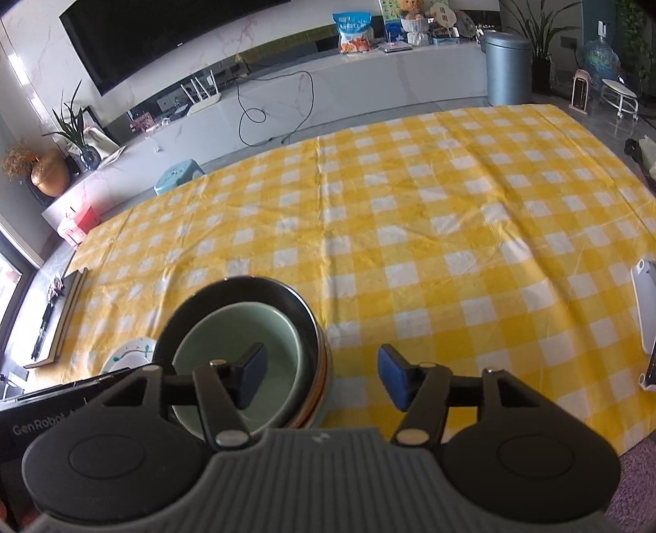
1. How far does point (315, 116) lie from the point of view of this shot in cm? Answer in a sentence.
The range from the camera to point (315, 116) is 140.3 centimeters.
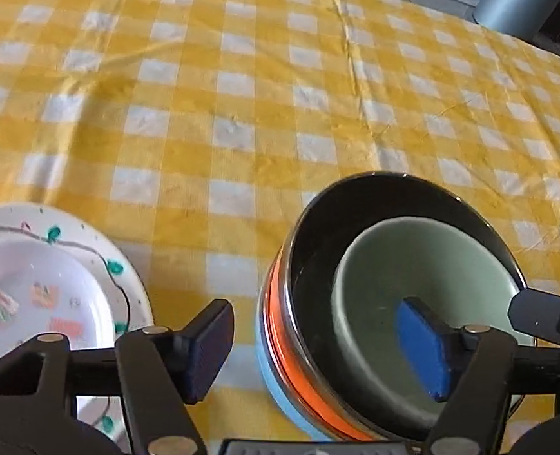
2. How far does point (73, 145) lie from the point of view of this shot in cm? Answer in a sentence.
The range from the camera to point (73, 145) is 29.4 centimeters.
